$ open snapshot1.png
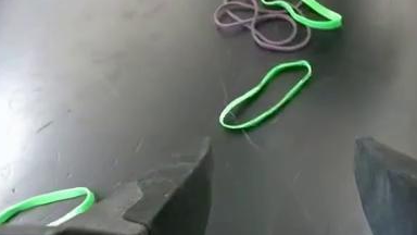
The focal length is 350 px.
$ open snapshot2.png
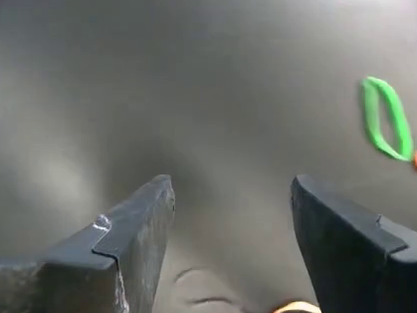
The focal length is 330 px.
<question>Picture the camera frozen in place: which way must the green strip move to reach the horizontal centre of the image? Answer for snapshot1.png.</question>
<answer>Left.</answer>
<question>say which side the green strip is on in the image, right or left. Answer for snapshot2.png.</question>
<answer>Right.</answer>
